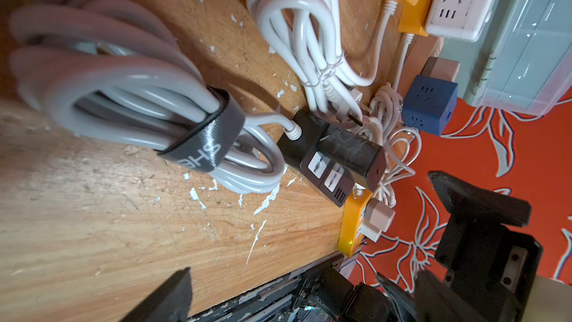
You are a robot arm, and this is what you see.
The yellow socket strip at [351, 238] appears at a camera distance of 0.453 m.
To point right at the white adapter block at [461, 10], the image-frame shift for the gripper is up.
Laterally, the yellow socket strip at [351, 238] lies away from the gripper tips by 0.099 m right.
